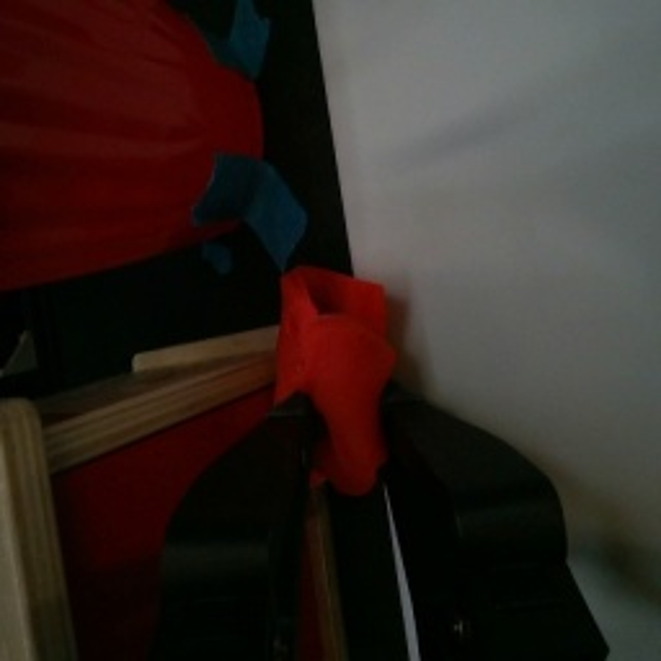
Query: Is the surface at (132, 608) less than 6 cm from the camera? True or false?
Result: False.
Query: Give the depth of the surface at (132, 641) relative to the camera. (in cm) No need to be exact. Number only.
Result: 12
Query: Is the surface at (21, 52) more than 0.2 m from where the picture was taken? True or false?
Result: False.
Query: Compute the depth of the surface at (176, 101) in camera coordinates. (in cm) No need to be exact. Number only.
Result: 13
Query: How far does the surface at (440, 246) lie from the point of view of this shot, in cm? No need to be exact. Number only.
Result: 13
